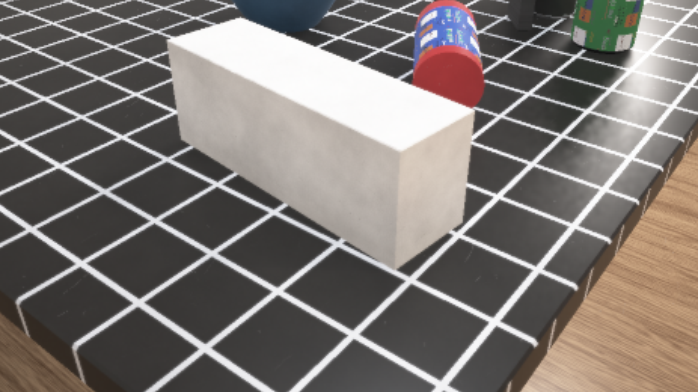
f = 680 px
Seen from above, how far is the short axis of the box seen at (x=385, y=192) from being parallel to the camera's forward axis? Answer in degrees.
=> approx. 45 deg
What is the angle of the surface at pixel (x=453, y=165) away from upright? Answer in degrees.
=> approx. 0 deg
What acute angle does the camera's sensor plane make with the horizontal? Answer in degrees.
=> approx. 56 deg
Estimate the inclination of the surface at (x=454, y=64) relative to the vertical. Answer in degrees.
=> approx. 0 deg
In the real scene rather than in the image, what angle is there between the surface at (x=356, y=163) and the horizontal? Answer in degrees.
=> approx. 90 deg
